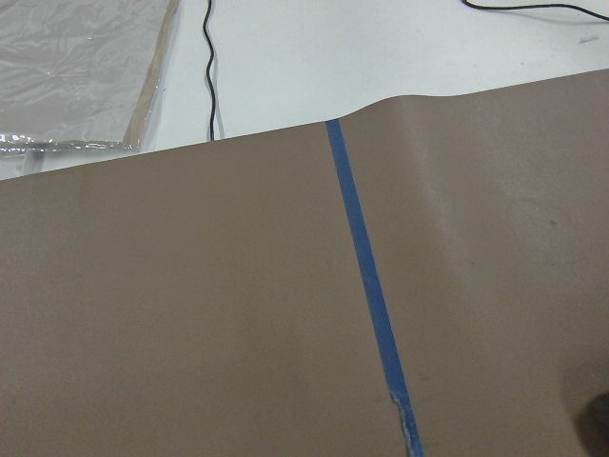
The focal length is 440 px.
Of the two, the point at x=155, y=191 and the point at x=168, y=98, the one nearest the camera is the point at x=155, y=191.
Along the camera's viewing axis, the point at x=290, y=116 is 47.9 cm out.
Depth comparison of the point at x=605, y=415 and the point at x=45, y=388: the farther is the point at x=45, y=388.
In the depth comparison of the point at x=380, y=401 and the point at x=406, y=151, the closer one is the point at x=380, y=401.
